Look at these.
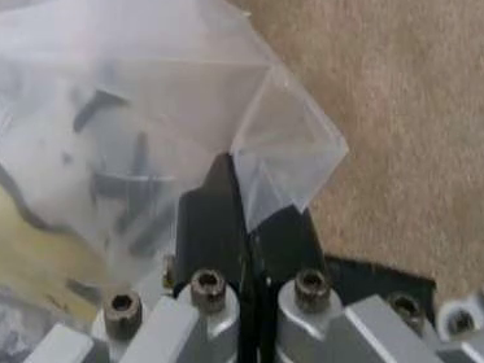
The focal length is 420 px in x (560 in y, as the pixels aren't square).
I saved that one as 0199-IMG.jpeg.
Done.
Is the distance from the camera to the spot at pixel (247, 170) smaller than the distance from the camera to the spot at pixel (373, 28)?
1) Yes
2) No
1

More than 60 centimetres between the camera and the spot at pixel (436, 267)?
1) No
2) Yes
1

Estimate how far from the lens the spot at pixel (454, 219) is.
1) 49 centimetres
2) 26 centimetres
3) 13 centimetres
1

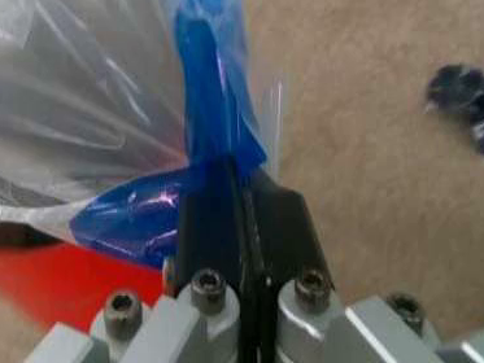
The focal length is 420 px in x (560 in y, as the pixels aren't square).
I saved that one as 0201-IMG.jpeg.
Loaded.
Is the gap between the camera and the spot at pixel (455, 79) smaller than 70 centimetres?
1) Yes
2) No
1

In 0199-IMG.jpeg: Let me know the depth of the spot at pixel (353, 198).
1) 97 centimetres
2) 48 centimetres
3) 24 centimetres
2

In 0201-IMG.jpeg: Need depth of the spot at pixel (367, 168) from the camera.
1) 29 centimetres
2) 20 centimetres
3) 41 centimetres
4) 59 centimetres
3

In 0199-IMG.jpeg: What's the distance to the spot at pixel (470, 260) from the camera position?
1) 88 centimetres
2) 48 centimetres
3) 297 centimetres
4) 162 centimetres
2

